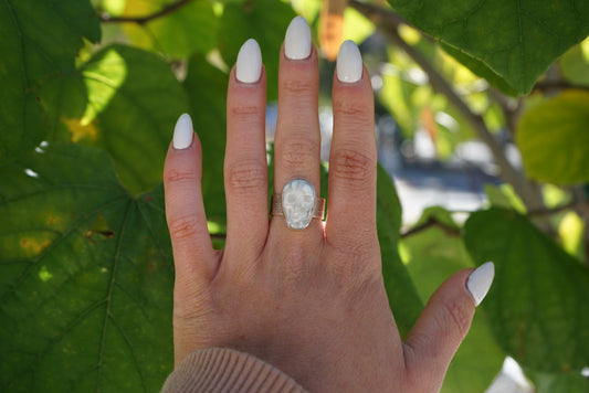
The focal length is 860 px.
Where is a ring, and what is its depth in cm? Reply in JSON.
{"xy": [297, 203], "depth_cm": 33.8}
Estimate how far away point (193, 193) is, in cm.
35.0
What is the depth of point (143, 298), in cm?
36.9
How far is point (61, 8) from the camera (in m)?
0.357
